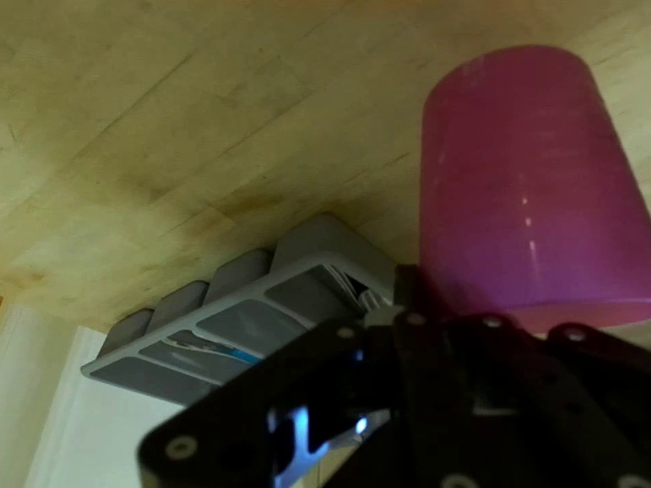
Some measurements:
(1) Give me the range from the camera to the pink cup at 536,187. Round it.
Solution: roughly 6 inches
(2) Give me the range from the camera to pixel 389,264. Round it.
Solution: roughly 13 inches
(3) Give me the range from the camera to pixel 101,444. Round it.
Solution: roughly 54 inches
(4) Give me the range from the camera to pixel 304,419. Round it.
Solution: roughly 4 inches
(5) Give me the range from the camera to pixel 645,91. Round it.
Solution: roughly 9 inches
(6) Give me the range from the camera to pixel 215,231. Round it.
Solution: roughly 12 inches
